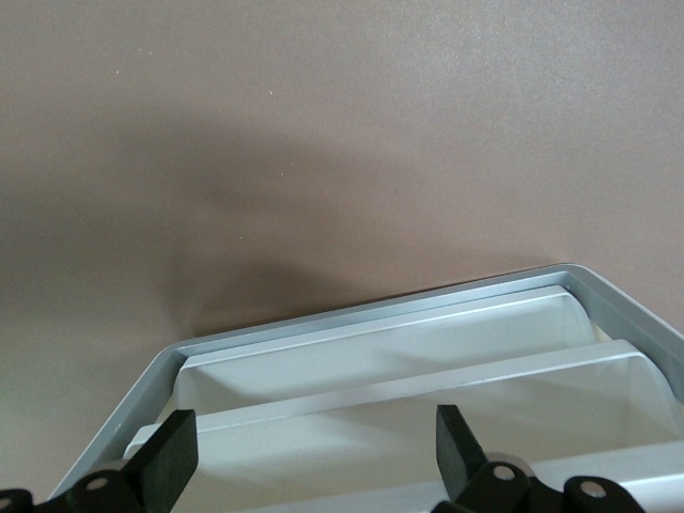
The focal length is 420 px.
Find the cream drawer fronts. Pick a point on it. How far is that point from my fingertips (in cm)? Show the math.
Where the fingertips would meet: at (319, 417), depth: about 16.4 cm
Cream drawer fronts: at (406, 352), depth: about 25.1 cm
Ahead = object depth - fingertip depth = 25.1 - 16.4 = 8.7 cm
Right of the fingertips: about 4.8 cm
Down from the fingertips: about -0.7 cm
Distance = sqrt(ahead^2 + right^2 + down^2) = sqrt(8.7^2 + 4.8^2 + (-0.7)^2) = 10.0 cm
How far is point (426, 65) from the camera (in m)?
0.219
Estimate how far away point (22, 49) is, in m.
0.223
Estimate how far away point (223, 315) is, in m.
0.285
